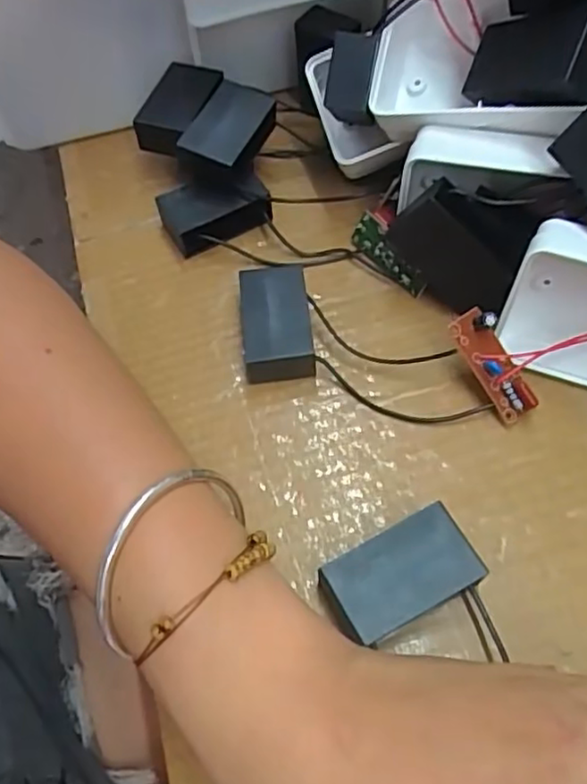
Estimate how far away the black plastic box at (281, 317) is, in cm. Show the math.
Edges: (269, 266), (281, 381)
True size ~ 4.9 cm
Apparent size = sqrt((281 - 269)**2 + (381 - 266)**2) = 116 px
Focal length ~ 640 px
Distance from the camera = focal length * true size / apparent size = 640 * 4.9 / 116 = 27.0 cm
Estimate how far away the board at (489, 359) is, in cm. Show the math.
Edges: (464, 313), (519, 417)
True size ~ 4.5 cm
Apparent size = sqrt((519 - 464)**2 + (417 - 313)**2) = 118 px
Distance from the camera = focal length * true size / apparent size = 640 * 4.5 / 118 = 24.4 cm
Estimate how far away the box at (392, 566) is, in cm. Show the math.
Edges: (333, 617), (466, 538)
True size ~ 5.1 cm
Apparent size = sqrt((466 - 333)**2 + (617 - 538)**2) = 155 px
Distance from the camera = focal length * true size / apparent size = 640 * 5.1 / 155 = 21.1 cm
